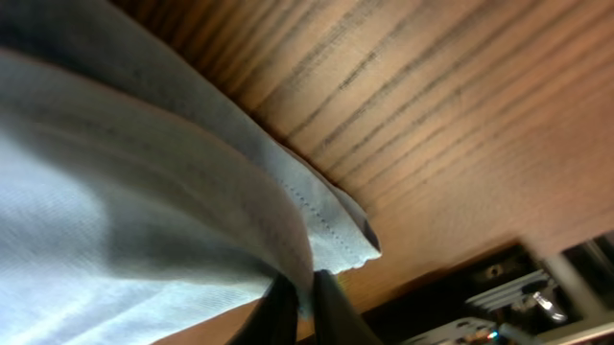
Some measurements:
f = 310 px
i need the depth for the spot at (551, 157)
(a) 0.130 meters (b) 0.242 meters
a
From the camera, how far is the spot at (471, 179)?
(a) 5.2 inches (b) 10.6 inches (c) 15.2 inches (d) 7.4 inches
a
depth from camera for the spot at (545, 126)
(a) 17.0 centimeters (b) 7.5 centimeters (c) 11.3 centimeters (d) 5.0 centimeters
c
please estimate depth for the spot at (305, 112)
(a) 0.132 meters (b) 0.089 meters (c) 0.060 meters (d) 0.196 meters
b
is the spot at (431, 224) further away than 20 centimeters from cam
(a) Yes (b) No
b
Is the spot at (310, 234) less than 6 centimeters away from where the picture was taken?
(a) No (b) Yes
a
